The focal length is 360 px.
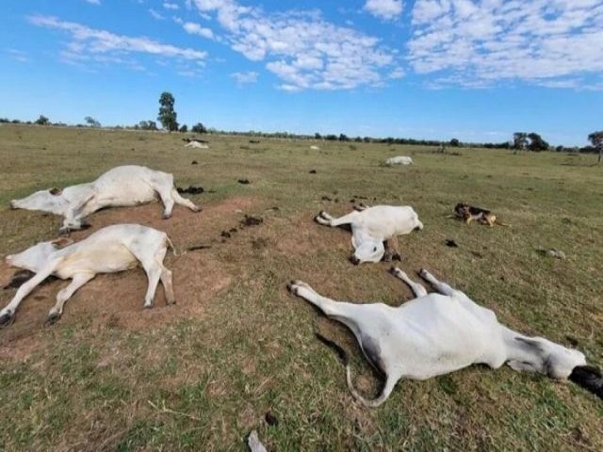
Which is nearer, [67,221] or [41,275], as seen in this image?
[41,275]

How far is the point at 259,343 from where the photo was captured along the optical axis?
11.6 feet

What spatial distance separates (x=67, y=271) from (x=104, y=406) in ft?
6.39

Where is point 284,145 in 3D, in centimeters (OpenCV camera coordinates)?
(-166, -766, 3412)

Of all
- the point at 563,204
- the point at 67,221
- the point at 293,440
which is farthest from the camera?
the point at 563,204

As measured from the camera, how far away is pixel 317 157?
924 inches

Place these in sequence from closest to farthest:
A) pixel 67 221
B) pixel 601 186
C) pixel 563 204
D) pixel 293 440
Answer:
pixel 293 440, pixel 67 221, pixel 563 204, pixel 601 186

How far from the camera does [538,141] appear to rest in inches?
2131

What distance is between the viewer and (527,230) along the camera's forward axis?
26.1 ft

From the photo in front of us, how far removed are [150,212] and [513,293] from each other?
5971 mm

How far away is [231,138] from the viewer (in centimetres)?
4288

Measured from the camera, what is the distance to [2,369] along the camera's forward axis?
9.58 feet

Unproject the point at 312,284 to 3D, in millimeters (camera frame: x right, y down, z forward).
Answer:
(140, 760, 4633)

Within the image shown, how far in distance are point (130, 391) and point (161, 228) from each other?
3327 millimetres

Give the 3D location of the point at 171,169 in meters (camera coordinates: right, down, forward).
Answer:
(-4.69, -2.03, 12.99)

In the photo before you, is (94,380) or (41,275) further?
(41,275)

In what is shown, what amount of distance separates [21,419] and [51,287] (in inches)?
71.3

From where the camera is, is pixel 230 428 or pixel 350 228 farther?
pixel 350 228

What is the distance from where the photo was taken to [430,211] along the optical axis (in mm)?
9008

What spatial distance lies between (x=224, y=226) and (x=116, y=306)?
8.51 ft

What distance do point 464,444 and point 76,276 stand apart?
4.11m

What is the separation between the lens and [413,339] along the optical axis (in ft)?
10.4

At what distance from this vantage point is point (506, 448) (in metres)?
2.71
